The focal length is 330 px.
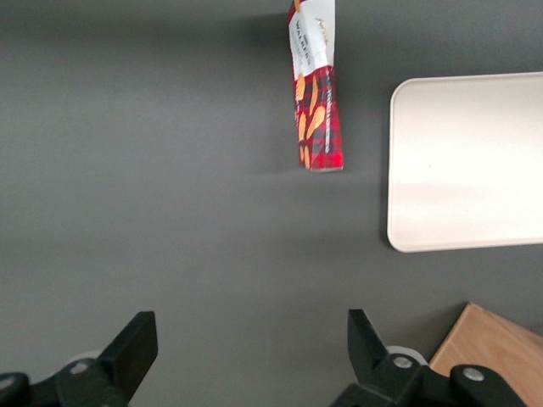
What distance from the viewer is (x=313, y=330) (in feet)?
1.873

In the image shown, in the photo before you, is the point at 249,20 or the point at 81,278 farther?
the point at 81,278

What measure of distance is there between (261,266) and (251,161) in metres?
0.172

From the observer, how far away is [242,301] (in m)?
0.554

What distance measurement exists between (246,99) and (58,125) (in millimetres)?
278

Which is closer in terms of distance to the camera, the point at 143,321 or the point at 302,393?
the point at 143,321

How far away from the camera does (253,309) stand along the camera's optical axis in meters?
0.558

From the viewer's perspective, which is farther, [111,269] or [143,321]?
[111,269]

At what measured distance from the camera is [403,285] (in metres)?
0.558

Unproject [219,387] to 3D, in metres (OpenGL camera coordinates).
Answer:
(-0.099, -0.324, -0.591)

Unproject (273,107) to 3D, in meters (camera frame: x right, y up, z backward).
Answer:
(0.000, 0.149, -0.486)

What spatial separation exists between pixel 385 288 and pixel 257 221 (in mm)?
247

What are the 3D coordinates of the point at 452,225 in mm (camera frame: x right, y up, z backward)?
(291, -28, -534)

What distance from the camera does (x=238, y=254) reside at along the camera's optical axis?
0.534 m

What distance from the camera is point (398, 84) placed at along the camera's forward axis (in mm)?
484

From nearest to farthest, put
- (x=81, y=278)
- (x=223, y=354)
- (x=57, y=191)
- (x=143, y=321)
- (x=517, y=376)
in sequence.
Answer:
(x=143, y=321), (x=517, y=376), (x=57, y=191), (x=81, y=278), (x=223, y=354)

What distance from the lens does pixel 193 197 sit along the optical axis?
1.675 ft

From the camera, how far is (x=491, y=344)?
0.496 meters

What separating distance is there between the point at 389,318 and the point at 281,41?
482mm

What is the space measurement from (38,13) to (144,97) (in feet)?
0.561

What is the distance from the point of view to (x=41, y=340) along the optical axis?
1.831 ft

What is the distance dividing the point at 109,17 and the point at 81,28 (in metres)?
0.042

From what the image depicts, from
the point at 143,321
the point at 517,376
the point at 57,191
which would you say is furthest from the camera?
the point at 57,191
